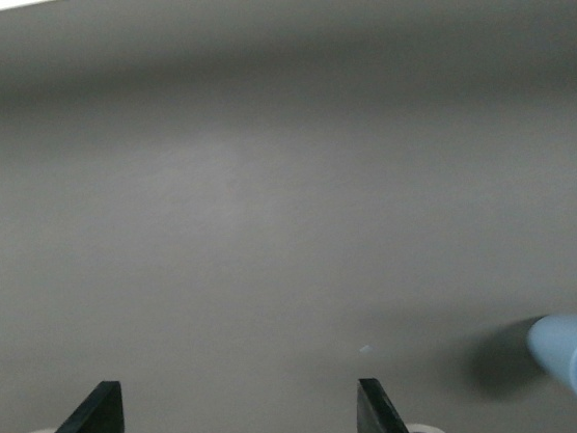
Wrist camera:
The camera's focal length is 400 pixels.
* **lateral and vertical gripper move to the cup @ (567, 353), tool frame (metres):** right 0.283, down 0.046
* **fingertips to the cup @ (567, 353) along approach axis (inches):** 7.7
